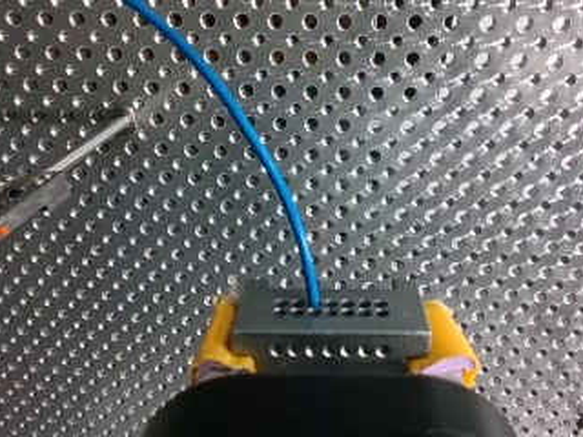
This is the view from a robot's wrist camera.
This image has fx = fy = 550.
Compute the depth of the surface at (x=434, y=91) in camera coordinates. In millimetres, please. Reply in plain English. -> Relative to the camera, the surface at (x=434, y=91) sits at a depth of 326 millimetres.
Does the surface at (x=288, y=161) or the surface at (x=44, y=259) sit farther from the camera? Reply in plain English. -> Comparing the surface at (x=44, y=259) and the surface at (x=288, y=161), the more distant object is the surface at (x=44, y=259).
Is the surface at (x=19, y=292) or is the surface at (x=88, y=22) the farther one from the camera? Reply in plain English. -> Comparing the surface at (x=19, y=292) with the surface at (x=88, y=22), the object at greater depth is the surface at (x=19, y=292).
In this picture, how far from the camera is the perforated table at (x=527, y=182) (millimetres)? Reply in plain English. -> The perforated table at (x=527, y=182) is at a depth of 341 millimetres.
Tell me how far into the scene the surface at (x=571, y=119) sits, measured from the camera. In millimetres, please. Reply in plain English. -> The distance between the lens and the surface at (x=571, y=119) is 320 millimetres.
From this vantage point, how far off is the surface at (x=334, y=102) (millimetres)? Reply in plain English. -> The surface at (x=334, y=102) appears at a camera distance of 338 millimetres.
